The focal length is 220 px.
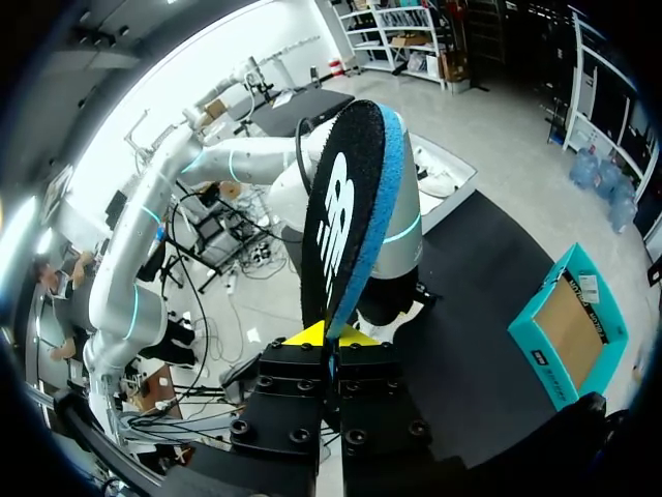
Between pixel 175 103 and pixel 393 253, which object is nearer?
pixel 393 253

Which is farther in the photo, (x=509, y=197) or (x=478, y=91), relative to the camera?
(x=478, y=91)

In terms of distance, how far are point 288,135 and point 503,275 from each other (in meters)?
1.467

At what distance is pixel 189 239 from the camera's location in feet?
6.206

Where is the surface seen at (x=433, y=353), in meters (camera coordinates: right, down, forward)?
(0.267, 0.288, 0.482)

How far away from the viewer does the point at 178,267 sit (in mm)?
2411

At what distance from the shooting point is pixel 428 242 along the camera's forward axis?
25.27 inches

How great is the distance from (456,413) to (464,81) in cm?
379.7

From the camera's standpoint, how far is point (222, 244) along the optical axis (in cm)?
183.7

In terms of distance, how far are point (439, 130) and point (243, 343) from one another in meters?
2.831

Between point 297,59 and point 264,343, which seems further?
point 297,59

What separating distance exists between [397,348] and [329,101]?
66.86 inches

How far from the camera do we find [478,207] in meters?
0.629

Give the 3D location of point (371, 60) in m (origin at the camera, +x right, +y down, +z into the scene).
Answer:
(0.917, -4.301, 3.734)

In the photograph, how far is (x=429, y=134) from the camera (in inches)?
79.46

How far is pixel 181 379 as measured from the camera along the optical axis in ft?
5.018

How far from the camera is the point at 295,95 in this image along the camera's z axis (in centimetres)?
185.4
